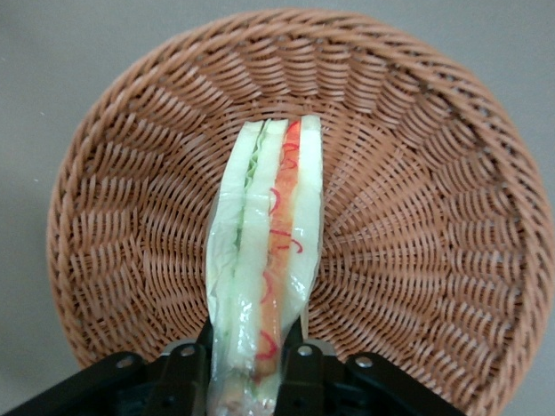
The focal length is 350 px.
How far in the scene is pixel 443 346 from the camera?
222 mm

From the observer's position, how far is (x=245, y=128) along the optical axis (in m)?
0.191

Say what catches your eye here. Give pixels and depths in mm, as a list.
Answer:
- rough woven wicker basket (422, 218): 221 mm
- sandwich (267, 262): 143 mm

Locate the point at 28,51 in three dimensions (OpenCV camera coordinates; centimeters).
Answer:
(-17.8, -11.3, 25.1)

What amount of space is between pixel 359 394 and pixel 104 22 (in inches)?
10.81

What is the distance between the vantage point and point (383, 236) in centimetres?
22.7

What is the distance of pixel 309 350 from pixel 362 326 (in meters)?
0.137

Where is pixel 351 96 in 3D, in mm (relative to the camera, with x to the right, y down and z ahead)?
(45, -68, 210)

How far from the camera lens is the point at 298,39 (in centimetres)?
18.2

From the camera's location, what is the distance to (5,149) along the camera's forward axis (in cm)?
26.4

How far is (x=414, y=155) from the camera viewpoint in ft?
0.718

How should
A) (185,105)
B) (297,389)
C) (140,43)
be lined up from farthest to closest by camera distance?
(140,43), (185,105), (297,389)

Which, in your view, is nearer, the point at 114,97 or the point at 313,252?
the point at 313,252

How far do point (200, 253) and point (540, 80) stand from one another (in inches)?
9.94

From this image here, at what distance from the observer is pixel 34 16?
9.74 inches

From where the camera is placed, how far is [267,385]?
12.7cm

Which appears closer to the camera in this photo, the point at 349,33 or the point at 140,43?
the point at 349,33

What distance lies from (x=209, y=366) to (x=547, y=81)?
0.851 feet
